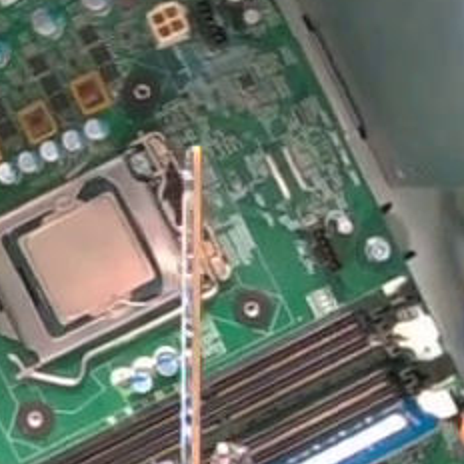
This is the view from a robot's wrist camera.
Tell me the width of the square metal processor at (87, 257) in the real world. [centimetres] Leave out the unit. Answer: 3.2
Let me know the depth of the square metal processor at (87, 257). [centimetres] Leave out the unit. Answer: 24.0
